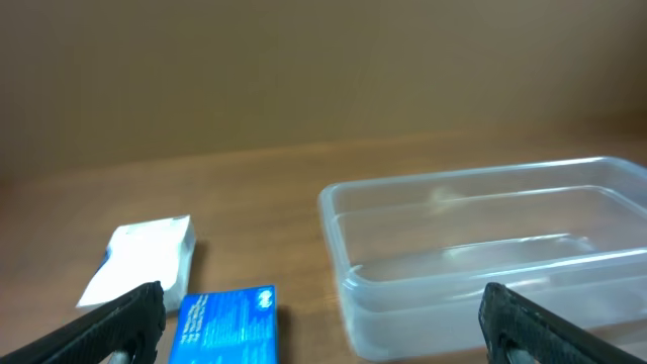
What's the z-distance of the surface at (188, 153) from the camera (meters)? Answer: Around 0.618 m.
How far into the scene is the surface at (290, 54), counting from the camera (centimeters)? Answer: Roughly 55.7 cm.
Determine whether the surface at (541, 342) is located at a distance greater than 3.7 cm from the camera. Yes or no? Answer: yes
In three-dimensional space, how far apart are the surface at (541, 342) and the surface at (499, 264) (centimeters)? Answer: Straight line: 31.9 cm.
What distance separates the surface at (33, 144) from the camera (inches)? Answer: Depth: 22.2 in.
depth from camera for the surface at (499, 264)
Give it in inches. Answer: Close to 13.8 in.
